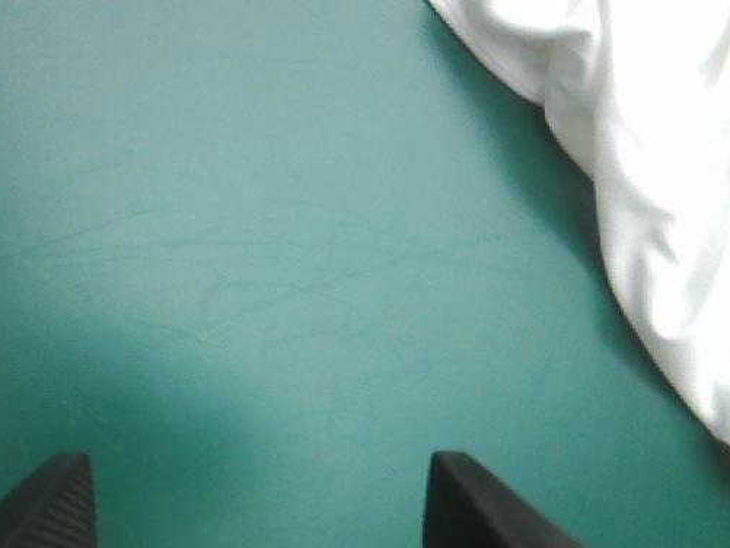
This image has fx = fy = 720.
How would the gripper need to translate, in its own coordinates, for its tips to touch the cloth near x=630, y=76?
Right: 12.5 centimetres / up: 6.0 centimetres / forward: 15.6 centimetres.
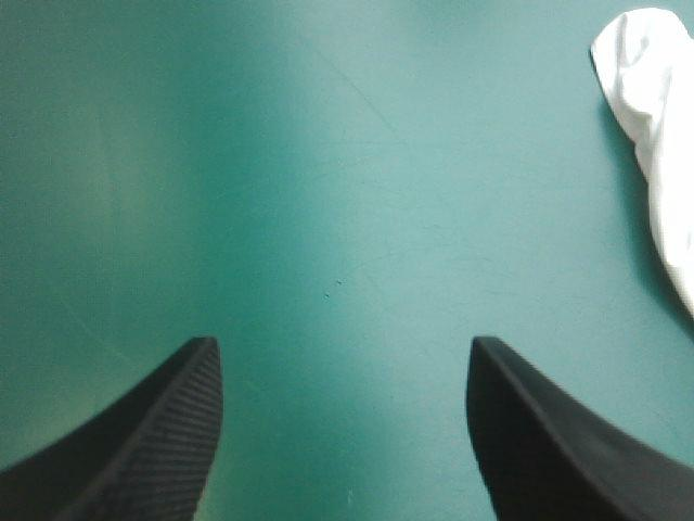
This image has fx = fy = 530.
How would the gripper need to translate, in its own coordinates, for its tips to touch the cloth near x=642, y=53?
Right: 24.5 centimetres / up: 5.3 centimetres / forward: 36.1 centimetres.
